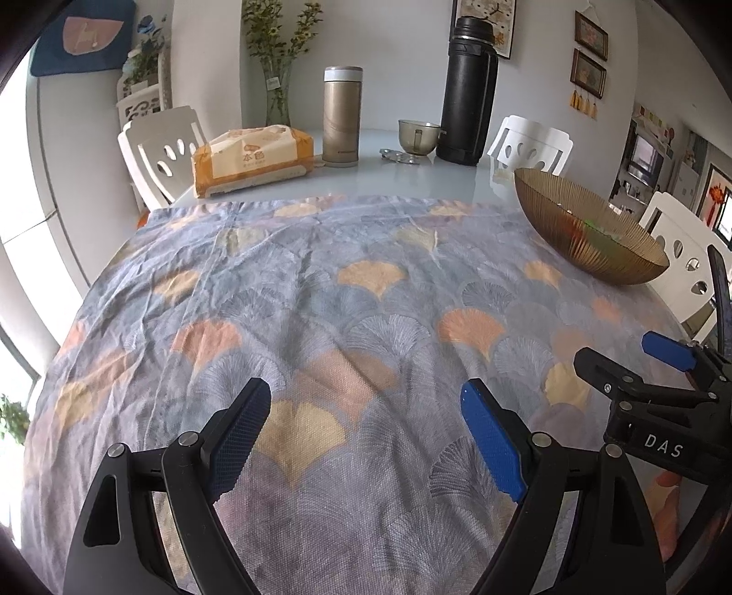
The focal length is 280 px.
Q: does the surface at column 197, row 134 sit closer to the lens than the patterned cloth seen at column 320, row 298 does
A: No.
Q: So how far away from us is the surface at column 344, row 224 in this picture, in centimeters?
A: The estimated depth of the surface at column 344, row 224 from the camera is 29.2 cm.
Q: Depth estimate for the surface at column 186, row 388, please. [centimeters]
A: From the lens, the surface at column 186, row 388 is about 14.2 cm away.
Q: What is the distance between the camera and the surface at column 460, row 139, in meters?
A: From the lens, the surface at column 460, row 139 is about 0.535 m away.
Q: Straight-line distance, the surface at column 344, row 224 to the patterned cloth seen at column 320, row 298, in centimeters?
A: The surface at column 344, row 224 and the patterned cloth seen at column 320, row 298 sit about 11.7 cm from each other.
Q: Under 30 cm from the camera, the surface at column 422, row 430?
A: Yes.
